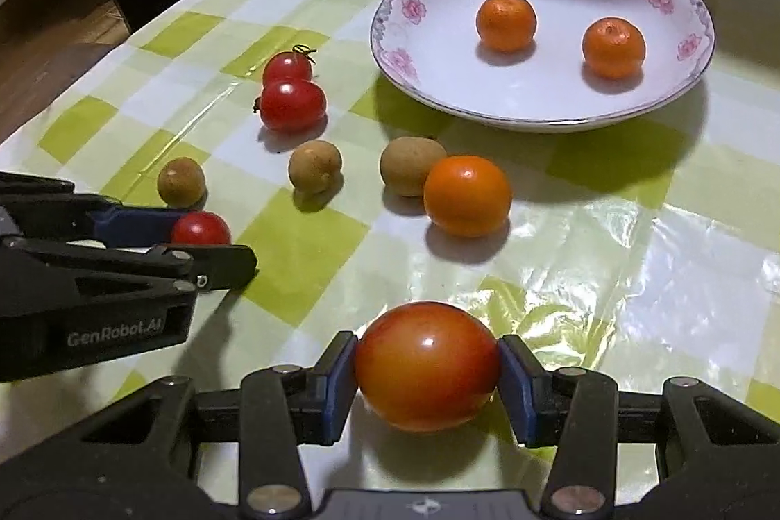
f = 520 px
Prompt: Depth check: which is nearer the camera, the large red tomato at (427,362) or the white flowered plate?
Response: The large red tomato.

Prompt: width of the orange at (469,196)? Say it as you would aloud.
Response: Three centimetres.

